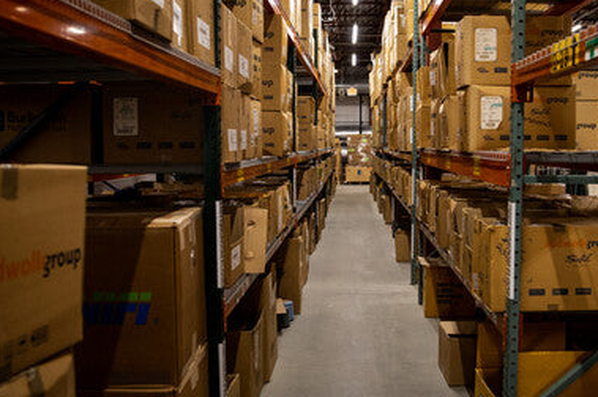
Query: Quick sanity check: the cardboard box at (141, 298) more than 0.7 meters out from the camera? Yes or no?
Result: Yes
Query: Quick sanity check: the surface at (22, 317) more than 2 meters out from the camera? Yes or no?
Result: No
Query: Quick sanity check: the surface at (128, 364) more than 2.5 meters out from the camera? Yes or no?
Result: No
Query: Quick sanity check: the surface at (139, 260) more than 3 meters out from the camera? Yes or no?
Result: No
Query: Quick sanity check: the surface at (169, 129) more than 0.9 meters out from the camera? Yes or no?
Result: Yes
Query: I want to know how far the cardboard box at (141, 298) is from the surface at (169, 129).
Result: Approx. 637 millimeters
